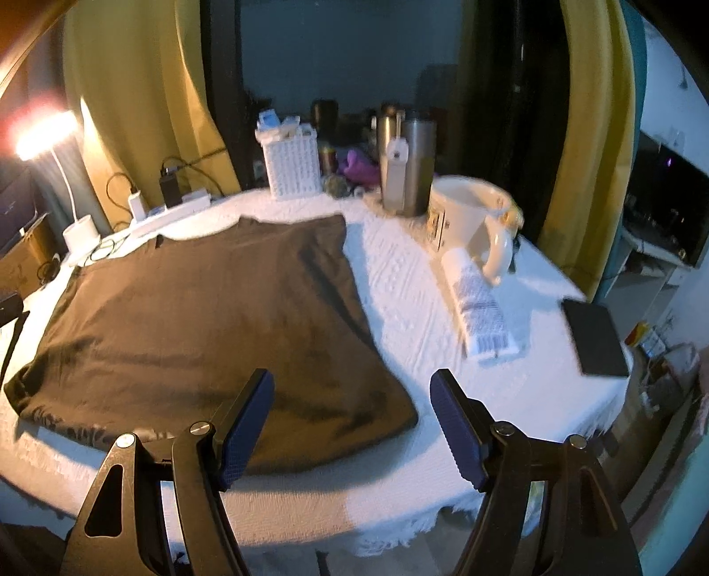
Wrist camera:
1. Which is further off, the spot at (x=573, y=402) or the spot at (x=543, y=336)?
The spot at (x=543, y=336), it's more distant.
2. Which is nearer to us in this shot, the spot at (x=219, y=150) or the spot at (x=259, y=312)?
I'd say the spot at (x=259, y=312).
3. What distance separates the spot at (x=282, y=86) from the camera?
Approximately 443 mm.
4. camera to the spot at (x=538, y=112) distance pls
It's 485 mm away.
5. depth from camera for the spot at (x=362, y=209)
I'd estimate 418 mm.
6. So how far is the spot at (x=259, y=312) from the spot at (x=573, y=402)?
Just about 301 mm.
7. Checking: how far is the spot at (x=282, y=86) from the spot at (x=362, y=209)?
~369 mm
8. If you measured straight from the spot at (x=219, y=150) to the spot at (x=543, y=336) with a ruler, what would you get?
~607 mm
